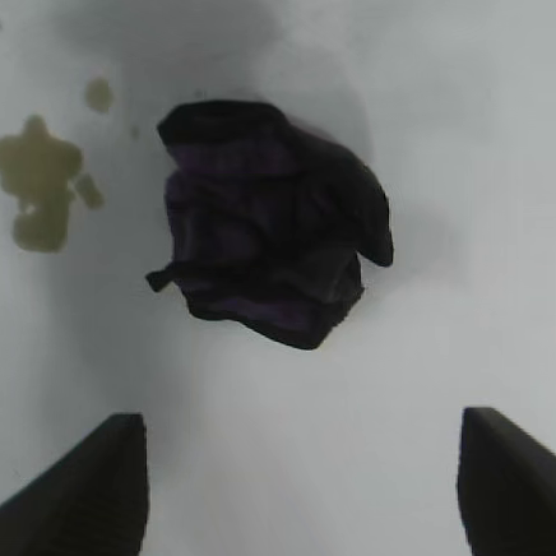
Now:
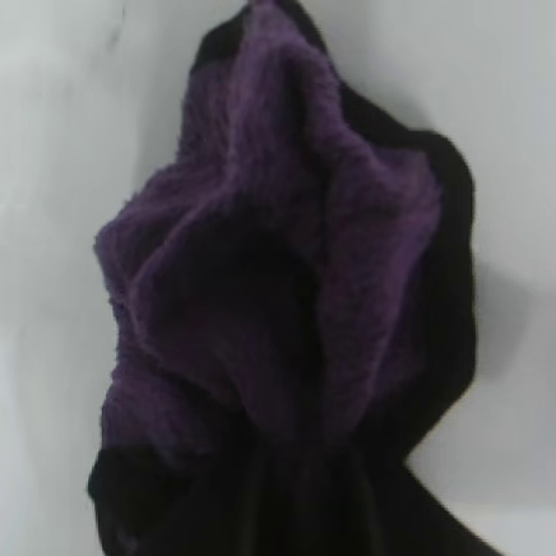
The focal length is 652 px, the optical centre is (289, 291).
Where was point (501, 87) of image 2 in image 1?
out of view
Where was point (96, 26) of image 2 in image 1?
out of view
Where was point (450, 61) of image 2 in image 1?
out of view
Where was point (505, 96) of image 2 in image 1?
out of view
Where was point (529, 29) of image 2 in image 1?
out of view
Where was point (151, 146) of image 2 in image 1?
out of view
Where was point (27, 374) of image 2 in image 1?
out of view
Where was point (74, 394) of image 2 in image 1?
out of view
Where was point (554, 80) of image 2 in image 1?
out of view
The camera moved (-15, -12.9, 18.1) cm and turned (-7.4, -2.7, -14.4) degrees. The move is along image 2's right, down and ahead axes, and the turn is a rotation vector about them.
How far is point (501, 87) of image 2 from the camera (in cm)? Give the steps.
Match in image 1: out of view, so can't triangulate
Depth ≈ 11.6 cm
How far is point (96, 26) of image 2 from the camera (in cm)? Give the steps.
Match in image 1: out of view, so can't triangulate
Depth ≈ 14.4 cm
